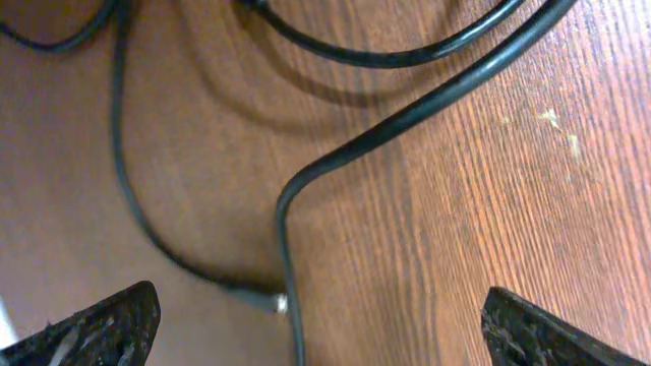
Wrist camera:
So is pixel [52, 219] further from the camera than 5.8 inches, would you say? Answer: Yes.
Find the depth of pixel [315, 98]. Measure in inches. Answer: 6.8 inches.
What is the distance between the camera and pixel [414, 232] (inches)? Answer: 6.6 inches.
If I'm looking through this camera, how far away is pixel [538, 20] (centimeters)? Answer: 11.7 centimeters.
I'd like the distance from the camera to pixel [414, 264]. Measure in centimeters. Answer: 17.0 centimeters.
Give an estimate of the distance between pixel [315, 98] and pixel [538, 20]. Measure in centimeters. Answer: 10.0 centimeters.
